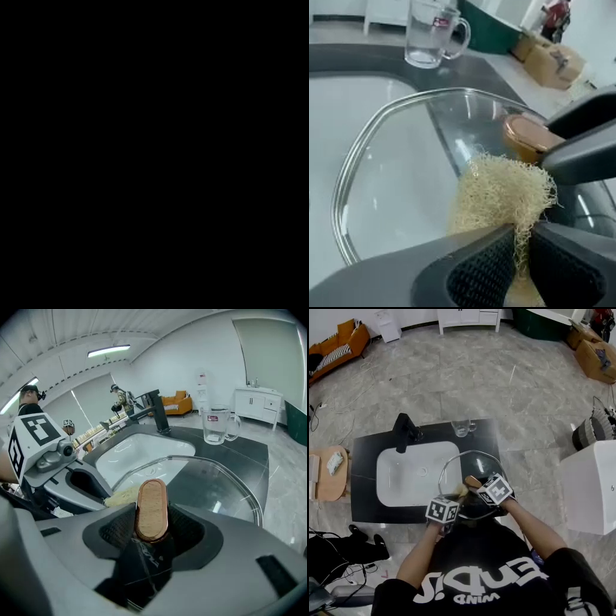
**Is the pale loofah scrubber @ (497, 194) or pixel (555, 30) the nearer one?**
The pale loofah scrubber @ (497, 194) is nearer the lens.

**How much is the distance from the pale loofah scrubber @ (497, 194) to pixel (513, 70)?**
Somewhere around 287.0 centimeters.

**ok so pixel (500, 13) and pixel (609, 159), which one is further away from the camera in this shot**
I think pixel (500, 13).

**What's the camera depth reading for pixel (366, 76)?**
I'd estimate 25.0 centimeters.

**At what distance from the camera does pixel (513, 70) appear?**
About 254.4 centimeters from the camera.

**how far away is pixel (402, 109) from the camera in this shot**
20.8 centimeters or so.

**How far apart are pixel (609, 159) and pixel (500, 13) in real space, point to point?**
Roughly 379.8 centimeters.

